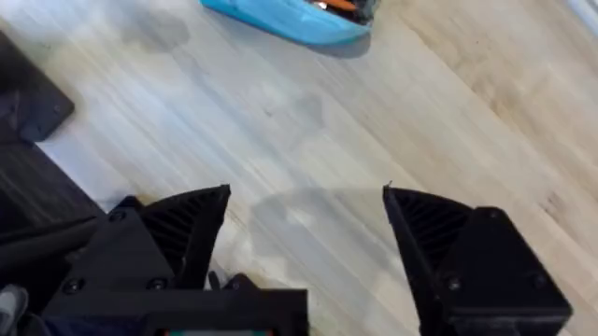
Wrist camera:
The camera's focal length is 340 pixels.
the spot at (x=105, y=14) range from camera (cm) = 44
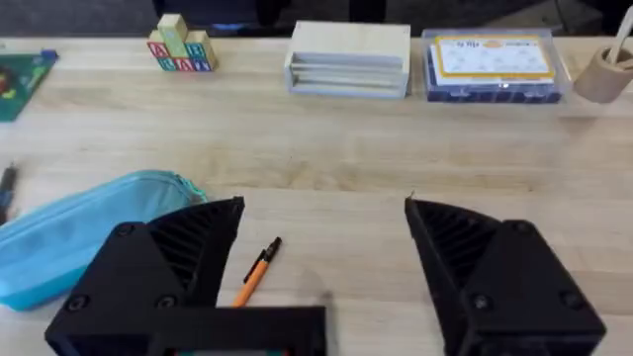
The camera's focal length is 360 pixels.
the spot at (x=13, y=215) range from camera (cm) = 49
